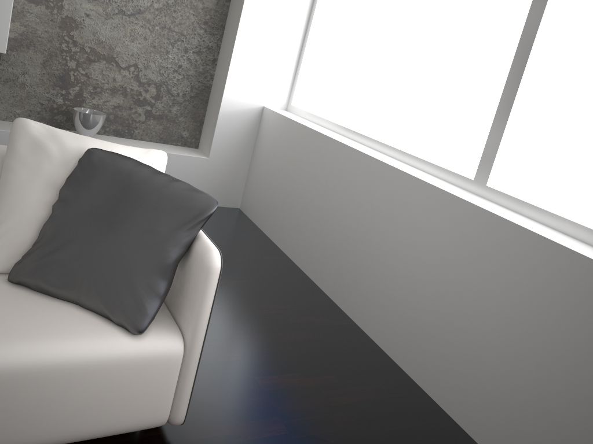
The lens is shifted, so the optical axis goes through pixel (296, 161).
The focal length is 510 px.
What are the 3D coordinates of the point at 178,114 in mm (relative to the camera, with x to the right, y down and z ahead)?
(-936, -372, 4049)

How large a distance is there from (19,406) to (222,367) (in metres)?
0.88

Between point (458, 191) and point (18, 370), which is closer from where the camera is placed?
point (18, 370)

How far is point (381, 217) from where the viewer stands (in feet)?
8.78

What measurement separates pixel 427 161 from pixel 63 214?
5.96 ft

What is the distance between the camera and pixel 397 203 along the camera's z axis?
102 inches

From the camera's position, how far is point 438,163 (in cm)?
274

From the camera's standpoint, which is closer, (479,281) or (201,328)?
(201,328)

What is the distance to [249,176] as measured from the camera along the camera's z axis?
4125 millimetres

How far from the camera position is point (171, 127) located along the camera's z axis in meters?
4.05

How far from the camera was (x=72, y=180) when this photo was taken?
1.70m

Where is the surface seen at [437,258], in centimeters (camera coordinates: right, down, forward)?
(64, 44, 231)

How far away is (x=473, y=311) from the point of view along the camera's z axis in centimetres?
211

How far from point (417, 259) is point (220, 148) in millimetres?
2043

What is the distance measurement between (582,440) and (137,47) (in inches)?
136

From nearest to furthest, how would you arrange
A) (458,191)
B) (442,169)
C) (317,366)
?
1. (317,366)
2. (458,191)
3. (442,169)

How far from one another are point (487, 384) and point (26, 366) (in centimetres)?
164

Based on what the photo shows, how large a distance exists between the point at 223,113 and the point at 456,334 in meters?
2.42

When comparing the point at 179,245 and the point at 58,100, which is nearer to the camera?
the point at 179,245

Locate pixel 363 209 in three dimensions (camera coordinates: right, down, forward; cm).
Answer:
(37, 27, 281)

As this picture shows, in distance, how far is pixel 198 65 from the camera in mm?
4015

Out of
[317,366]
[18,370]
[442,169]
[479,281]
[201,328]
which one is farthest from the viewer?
[442,169]

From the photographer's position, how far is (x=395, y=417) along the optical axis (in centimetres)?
204
